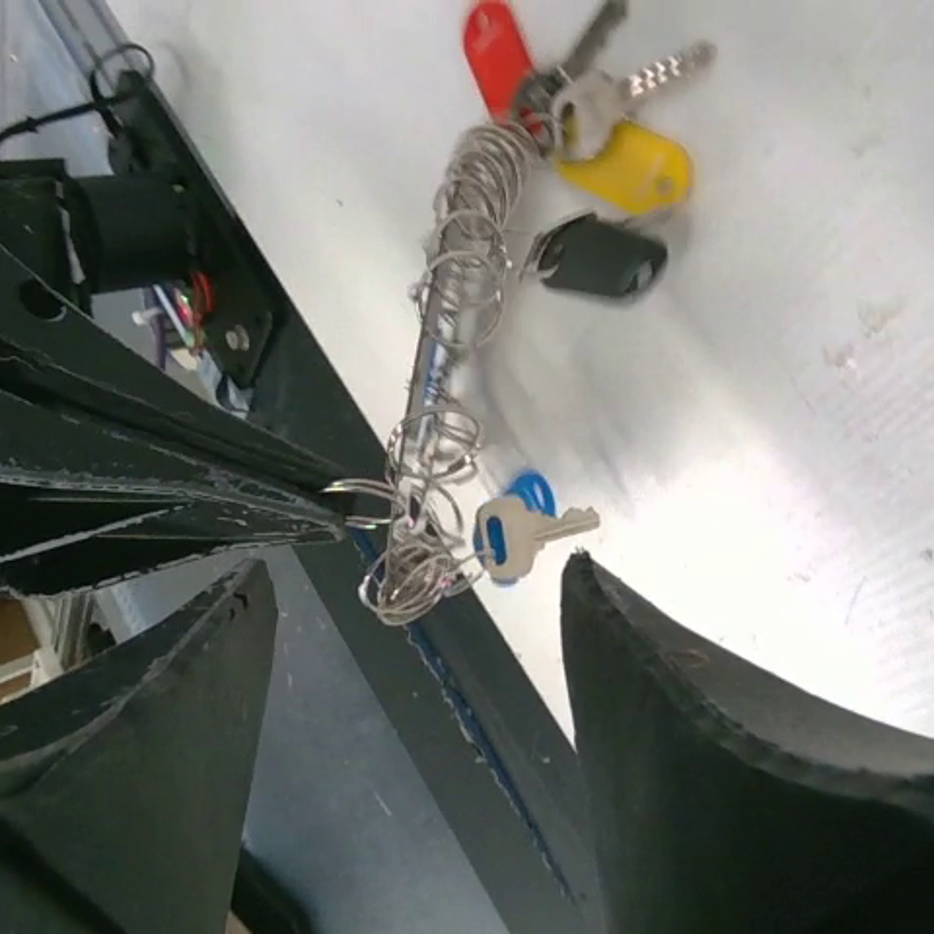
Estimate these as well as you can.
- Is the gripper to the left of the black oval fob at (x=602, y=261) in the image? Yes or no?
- yes
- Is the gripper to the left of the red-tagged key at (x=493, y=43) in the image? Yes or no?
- yes
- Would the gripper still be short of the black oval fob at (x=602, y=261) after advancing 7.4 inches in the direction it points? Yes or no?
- no
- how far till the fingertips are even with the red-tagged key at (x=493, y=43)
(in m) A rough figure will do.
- about 0.20 metres
